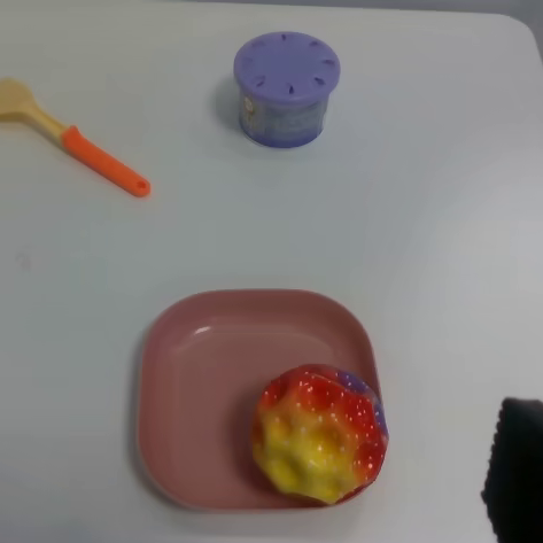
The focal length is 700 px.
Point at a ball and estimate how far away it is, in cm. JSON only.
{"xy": [319, 434], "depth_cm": 32.2}
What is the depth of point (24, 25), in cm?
60.3
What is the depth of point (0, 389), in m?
0.401
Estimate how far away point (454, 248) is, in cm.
46.2
